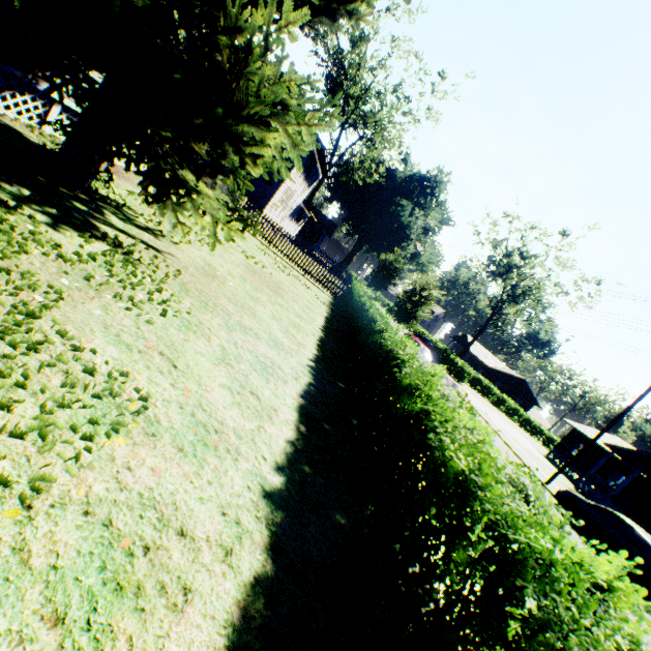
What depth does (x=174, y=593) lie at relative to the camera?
2.13 m

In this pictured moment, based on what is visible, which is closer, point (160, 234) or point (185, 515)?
point (185, 515)

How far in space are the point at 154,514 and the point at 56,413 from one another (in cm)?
112

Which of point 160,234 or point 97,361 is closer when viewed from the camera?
point 97,361

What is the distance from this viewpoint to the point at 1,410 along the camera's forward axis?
234 cm

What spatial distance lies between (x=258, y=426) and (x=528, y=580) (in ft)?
10.2

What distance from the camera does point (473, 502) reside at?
104 inches

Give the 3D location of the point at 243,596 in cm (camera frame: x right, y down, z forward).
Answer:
(-60, 199, 241)

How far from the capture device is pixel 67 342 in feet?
10.8

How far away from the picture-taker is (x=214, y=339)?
18.2ft

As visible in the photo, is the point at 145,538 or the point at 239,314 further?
the point at 239,314

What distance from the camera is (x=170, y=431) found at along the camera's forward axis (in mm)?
3242

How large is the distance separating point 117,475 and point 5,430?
79 cm

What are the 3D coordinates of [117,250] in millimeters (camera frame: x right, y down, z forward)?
(-3688, -1318, 5849)

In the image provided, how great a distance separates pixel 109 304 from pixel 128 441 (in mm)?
2276

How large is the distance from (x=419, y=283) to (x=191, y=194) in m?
16.6

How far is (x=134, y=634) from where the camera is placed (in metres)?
1.84

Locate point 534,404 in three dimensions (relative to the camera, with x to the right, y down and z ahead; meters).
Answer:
(37.29, 14.07, 59.30)

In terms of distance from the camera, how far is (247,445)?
152 inches

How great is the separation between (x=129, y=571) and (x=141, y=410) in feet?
4.61

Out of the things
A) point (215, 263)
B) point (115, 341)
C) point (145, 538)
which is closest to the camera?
point (145, 538)

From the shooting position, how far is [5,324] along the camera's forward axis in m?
2.97

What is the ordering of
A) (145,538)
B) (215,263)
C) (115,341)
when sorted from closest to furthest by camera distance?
(145,538) → (115,341) → (215,263)
